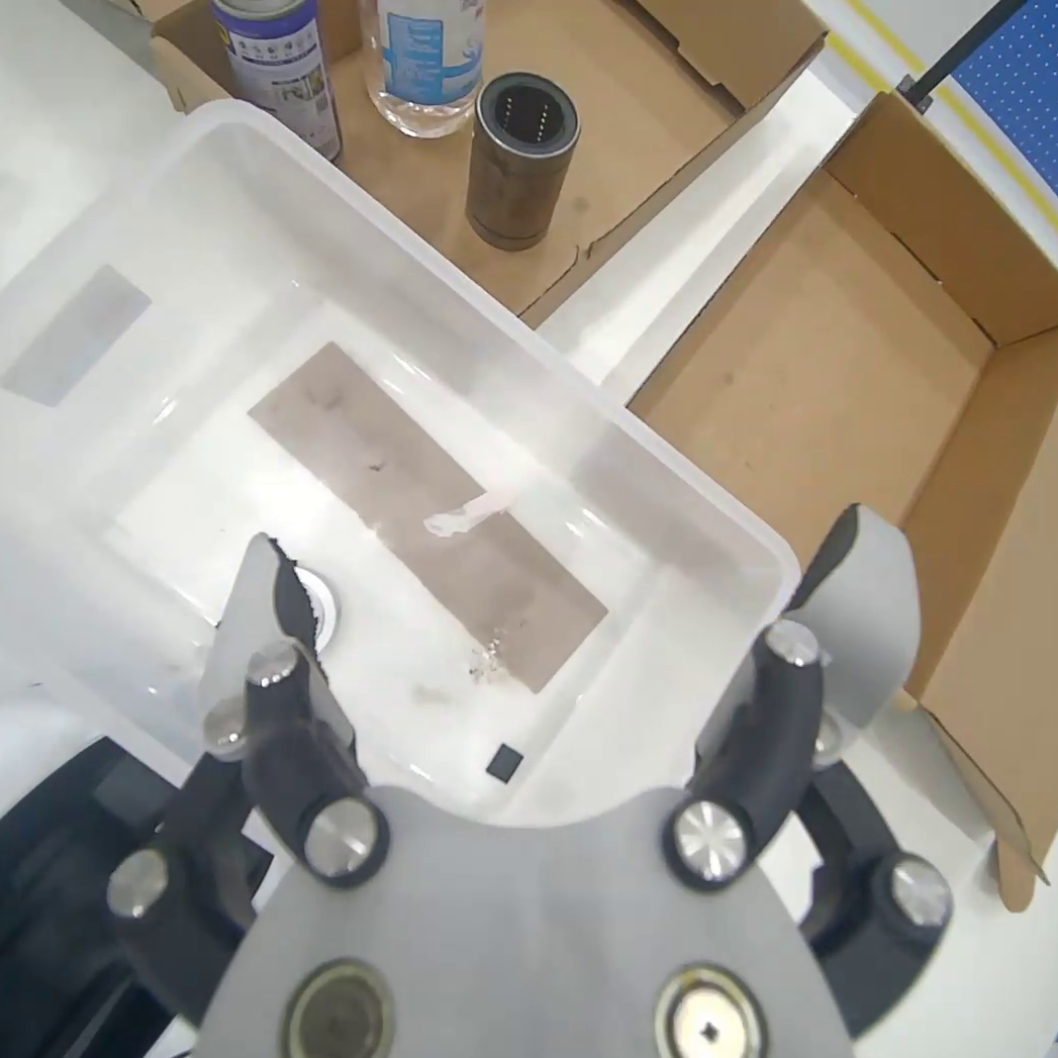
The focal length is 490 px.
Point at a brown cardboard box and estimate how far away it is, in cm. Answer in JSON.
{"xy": [655, 120], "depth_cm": 31.9}
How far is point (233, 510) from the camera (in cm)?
24.3
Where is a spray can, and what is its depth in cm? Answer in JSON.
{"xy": [274, 38], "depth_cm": 18.8}
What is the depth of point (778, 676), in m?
0.077
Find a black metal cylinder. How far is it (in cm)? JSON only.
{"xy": [524, 120], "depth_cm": 24.1}
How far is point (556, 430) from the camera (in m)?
0.231
